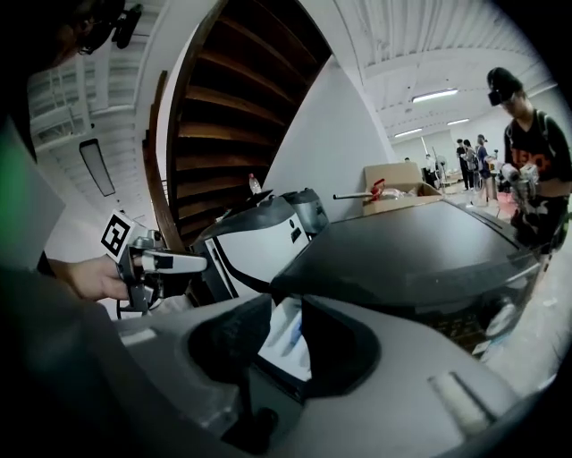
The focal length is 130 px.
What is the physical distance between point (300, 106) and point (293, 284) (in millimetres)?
1922

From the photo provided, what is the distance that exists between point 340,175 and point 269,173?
100.6 cm

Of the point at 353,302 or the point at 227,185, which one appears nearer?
the point at 353,302

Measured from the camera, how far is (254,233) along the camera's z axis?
577mm

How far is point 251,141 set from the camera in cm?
129.7

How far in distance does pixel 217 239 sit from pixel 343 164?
1508 millimetres

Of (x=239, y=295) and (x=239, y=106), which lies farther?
(x=239, y=106)

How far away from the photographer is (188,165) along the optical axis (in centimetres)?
96.9

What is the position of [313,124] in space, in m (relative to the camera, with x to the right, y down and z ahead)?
(0.326, -1.232, 1.370)

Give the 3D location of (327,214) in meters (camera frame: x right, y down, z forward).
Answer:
(0.550, -0.177, 1.736)

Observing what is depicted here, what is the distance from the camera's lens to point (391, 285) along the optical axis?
0.195m

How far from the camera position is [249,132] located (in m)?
1.272

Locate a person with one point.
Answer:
(523, 151)

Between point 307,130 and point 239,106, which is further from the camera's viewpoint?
point 307,130

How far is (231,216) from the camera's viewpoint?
2.182 feet

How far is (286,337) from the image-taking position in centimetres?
22.2

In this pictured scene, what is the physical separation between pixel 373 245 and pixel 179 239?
1685 millimetres

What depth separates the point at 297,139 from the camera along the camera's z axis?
1530 millimetres
